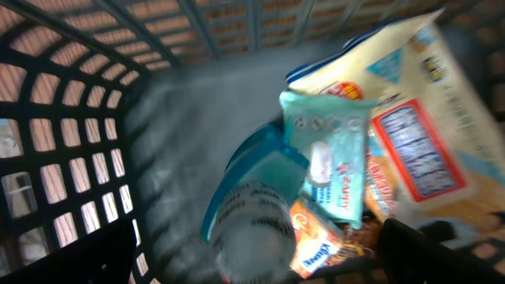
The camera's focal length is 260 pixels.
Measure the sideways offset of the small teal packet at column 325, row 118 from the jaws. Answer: 2.5 in to the right
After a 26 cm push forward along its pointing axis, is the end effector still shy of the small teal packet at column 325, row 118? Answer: No
